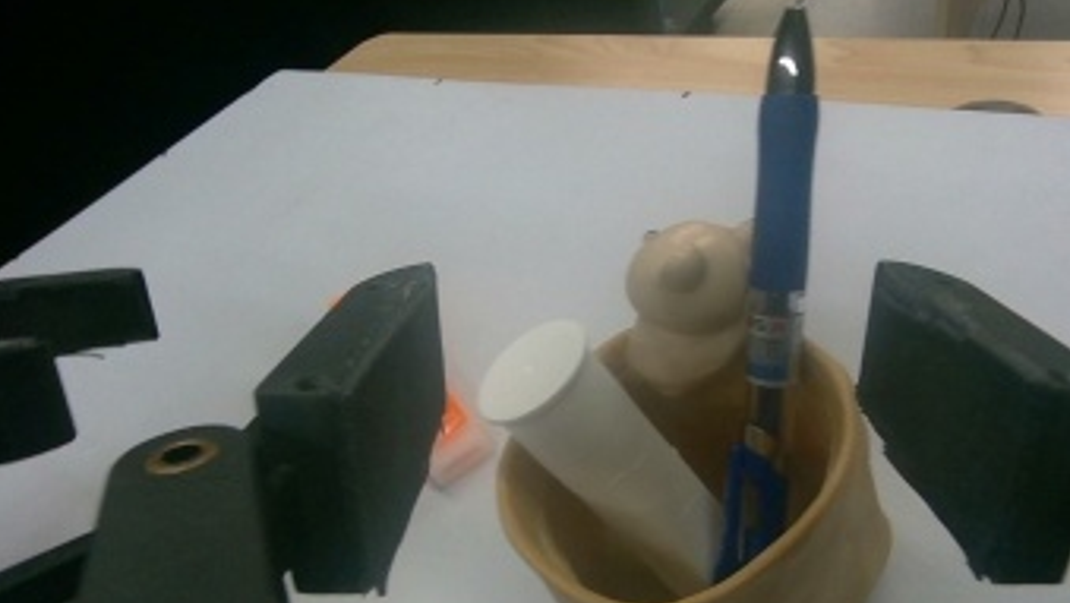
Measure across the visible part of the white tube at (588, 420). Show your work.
Real size ≈ 6.8 cm
Edge pixels: (505, 347), (718, 536)
Apparent size = √((718 - 505)² + (536 - 347)²) = 285 px
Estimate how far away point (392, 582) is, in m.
0.224
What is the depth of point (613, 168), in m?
0.356
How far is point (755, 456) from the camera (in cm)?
15.0
